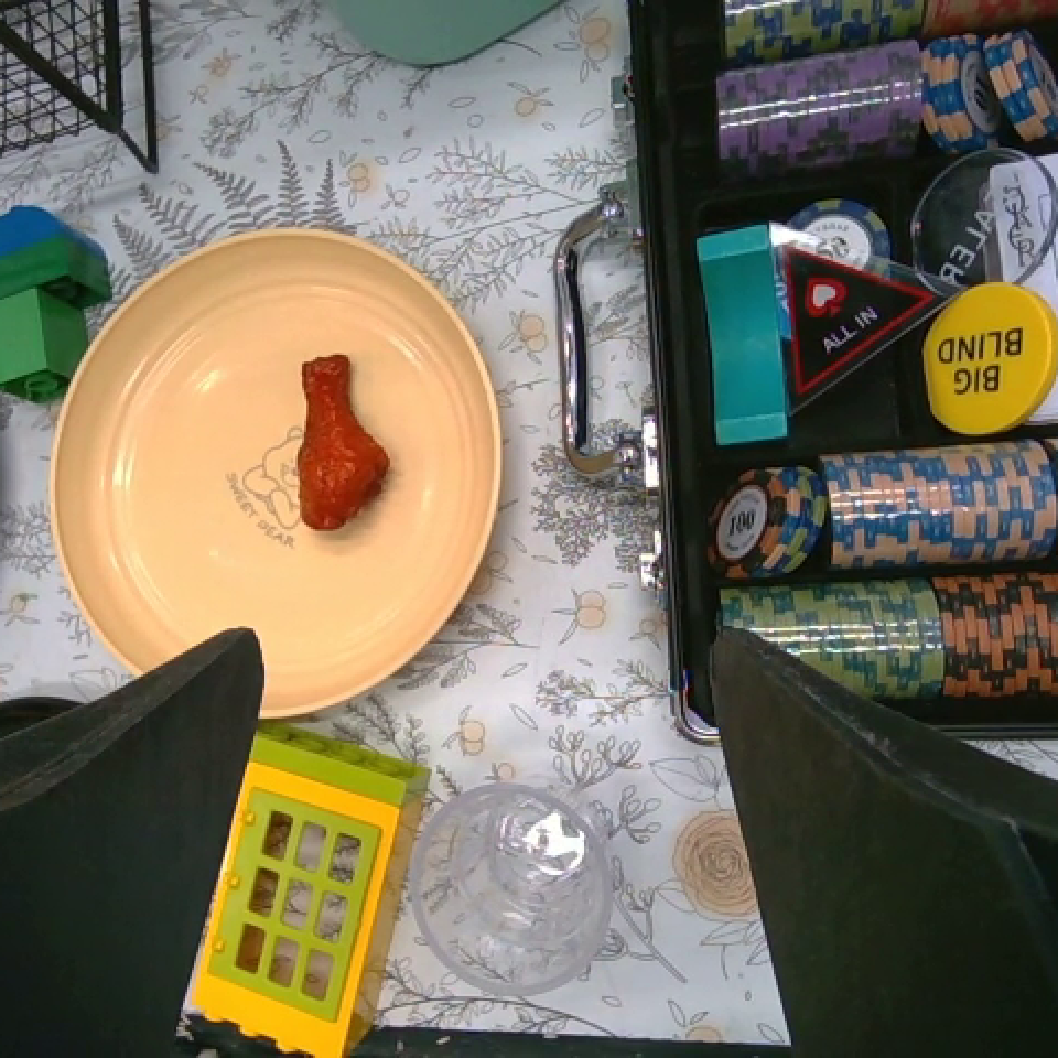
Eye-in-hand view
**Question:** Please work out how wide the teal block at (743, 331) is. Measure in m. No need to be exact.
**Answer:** Approx. 0.03m.

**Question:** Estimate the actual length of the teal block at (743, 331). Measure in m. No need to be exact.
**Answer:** Approx. 0.07m.

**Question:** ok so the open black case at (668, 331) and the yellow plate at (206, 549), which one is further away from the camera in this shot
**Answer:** The yellow plate.

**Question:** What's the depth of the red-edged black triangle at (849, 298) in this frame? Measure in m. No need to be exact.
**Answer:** Approx. 0.31m.

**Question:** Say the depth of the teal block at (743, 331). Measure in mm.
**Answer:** Approx. 312mm.

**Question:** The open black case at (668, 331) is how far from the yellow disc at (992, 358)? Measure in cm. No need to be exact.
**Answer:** Approx. 11cm.

